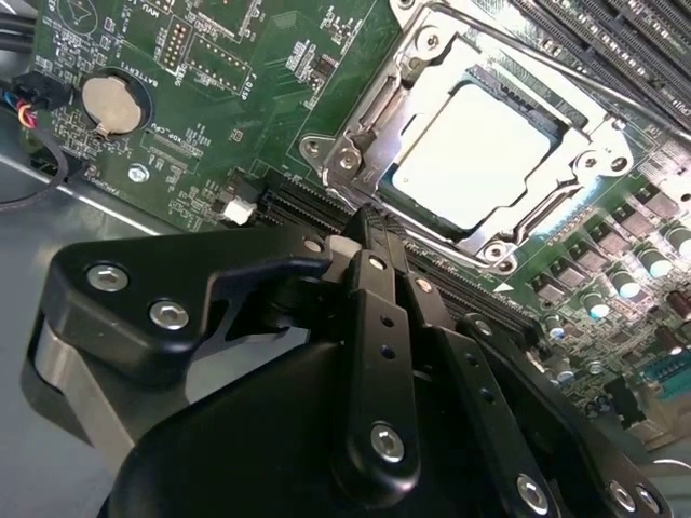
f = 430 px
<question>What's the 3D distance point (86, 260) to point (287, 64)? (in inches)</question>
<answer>3.8</answer>
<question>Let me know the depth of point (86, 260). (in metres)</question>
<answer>0.072</answer>
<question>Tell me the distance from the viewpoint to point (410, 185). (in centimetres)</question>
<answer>15.2</answer>
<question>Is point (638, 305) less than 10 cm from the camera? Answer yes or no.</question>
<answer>No.</answer>
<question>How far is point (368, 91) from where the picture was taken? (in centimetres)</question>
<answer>13.9</answer>
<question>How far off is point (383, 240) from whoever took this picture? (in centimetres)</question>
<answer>13.9</answer>
